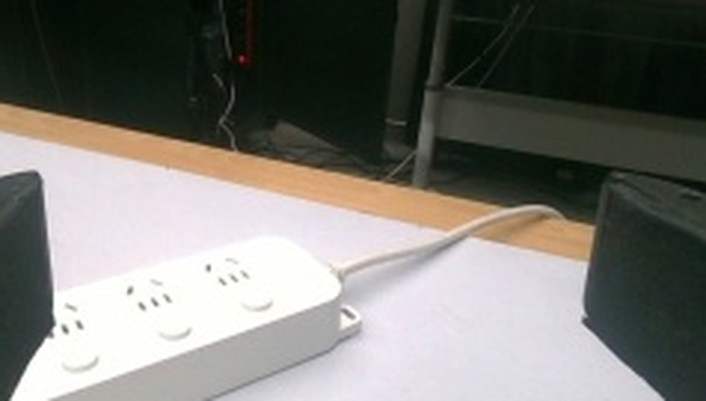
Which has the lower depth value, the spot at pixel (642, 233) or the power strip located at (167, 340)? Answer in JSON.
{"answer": "spot at pixel (642, 233)"}
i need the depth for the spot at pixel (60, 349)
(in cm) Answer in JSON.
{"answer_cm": 25.3}
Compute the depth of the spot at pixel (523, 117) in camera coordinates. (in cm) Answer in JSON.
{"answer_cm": 178.8}
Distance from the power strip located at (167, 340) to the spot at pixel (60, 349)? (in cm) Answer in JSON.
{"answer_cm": 4.4}
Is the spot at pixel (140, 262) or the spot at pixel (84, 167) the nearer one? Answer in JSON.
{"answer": "spot at pixel (140, 262)"}
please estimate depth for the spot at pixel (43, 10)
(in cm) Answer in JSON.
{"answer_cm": 151.4}
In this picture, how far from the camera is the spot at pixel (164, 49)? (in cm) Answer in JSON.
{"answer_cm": 163.7}
